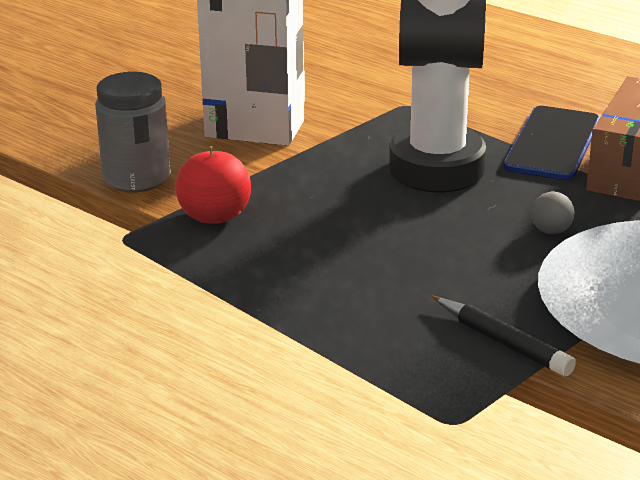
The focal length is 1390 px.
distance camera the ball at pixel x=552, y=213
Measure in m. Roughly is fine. 1.3 m
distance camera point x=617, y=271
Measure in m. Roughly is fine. 1.3 m
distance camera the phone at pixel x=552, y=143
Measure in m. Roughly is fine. 1.5 m
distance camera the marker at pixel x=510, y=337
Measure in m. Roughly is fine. 1.2 m
